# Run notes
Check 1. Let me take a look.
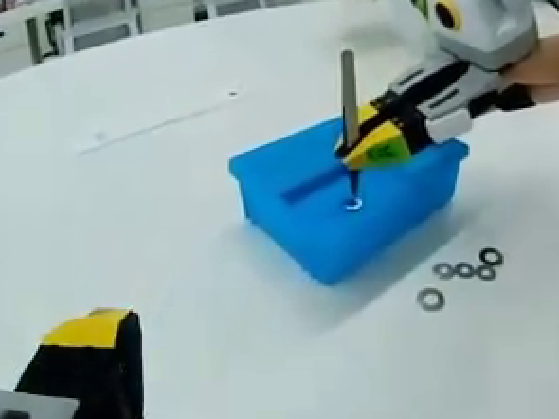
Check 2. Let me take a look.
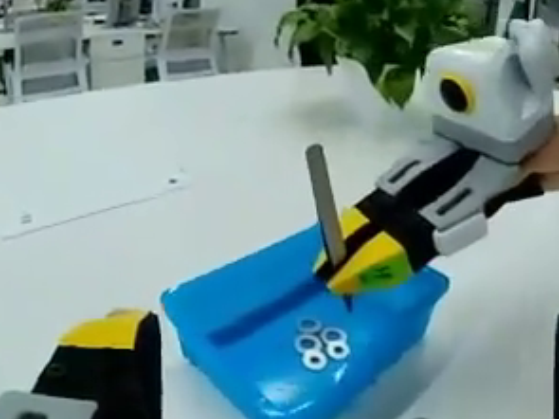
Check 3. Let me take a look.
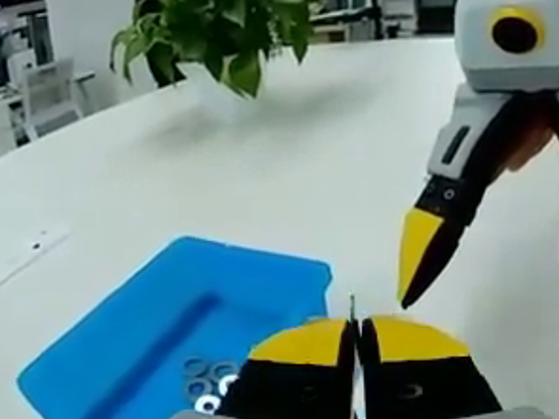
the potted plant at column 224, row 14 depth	0.56 meters.
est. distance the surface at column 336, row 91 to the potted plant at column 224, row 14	0.37 meters.
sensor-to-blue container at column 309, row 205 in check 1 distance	0.34 meters.
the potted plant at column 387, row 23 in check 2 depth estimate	0.61 meters.
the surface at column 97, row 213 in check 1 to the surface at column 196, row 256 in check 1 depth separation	0.05 meters.
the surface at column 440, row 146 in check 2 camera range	0.25 meters.
